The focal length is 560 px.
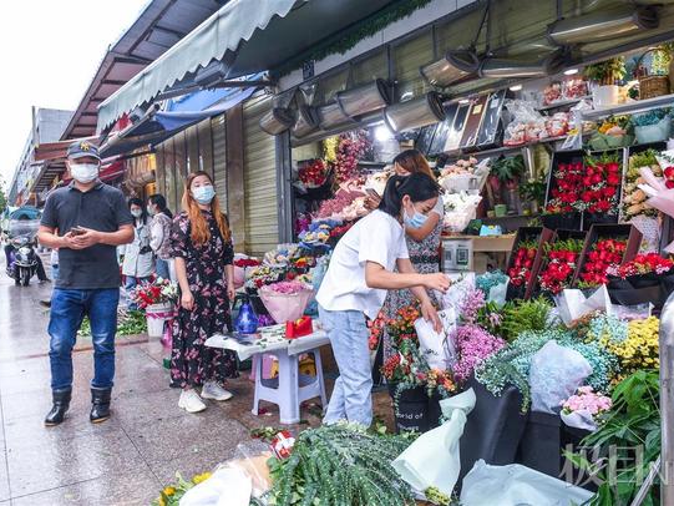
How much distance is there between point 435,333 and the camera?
10.3 feet

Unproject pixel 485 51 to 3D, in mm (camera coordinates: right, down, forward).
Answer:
(1379, -1871, 5145)

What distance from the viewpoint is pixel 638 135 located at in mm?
4132

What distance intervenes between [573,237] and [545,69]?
144cm

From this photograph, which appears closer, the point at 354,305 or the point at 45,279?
the point at 354,305

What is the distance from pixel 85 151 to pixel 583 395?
3878mm

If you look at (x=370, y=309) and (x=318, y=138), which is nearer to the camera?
(x=370, y=309)

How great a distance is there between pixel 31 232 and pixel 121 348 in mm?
15489

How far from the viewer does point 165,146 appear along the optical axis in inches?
527

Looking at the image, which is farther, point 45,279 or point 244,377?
point 45,279

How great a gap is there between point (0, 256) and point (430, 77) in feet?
158

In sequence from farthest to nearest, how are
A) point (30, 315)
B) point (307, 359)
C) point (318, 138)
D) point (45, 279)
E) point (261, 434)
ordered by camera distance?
point (45, 279) > point (30, 315) > point (318, 138) > point (307, 359) > point (261, 434)

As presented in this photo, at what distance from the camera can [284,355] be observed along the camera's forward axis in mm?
4296

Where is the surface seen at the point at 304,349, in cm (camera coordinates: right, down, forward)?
(-25, 75, 434)

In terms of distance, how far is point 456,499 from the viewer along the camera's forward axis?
2.62 m

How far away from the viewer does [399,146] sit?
849cm

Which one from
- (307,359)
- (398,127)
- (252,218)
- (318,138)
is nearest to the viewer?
(307,359)

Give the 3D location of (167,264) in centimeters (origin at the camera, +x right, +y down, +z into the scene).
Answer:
(-260, 18, 870)

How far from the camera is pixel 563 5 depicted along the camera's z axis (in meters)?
4.54

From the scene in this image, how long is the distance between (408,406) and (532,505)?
105cm

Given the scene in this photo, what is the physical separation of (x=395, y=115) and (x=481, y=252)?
1762mm

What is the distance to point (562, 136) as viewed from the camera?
5.28m

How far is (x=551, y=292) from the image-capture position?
3.84 metres
